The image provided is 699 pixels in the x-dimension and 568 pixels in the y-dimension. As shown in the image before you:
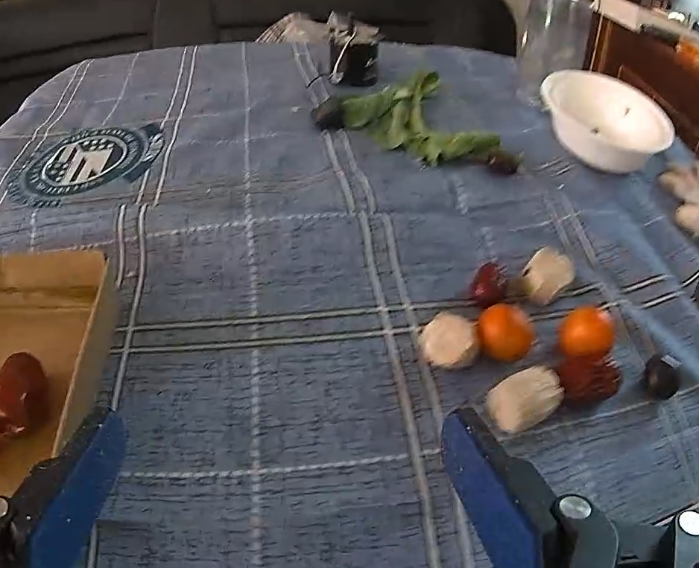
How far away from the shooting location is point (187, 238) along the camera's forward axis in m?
0.27

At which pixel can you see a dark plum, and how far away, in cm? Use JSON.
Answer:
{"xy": [662, 375], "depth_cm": 21.6}

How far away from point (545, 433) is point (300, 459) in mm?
120

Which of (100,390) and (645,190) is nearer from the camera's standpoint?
(100,390)

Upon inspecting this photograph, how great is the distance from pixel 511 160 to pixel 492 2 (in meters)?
1.10

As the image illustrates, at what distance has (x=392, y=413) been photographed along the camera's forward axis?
211 mm

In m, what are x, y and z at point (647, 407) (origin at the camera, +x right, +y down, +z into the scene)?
(0.175, 0.069, 0.218)

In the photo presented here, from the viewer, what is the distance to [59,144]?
0.38 metres

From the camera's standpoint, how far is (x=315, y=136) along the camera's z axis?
1.298 feet

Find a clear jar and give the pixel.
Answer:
(554, 24)

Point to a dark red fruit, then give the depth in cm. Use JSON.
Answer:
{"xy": [15, 383], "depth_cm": 16.5}

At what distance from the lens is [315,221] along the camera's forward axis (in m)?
0.28

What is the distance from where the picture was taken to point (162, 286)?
25.6 centimetres

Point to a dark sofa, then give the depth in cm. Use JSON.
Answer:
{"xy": [210, 2], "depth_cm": 107.3}

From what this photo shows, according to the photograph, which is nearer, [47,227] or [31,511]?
[31,511]

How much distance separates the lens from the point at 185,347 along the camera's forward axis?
0.23 m

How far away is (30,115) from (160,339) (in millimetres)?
414

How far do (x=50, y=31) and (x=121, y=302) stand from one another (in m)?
1.35

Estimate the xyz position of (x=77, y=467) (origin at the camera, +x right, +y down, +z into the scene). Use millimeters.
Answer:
(-55, 38, 77)

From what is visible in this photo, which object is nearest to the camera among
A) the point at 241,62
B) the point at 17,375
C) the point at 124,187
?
the point at 17,375

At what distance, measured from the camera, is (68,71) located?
51.3cm
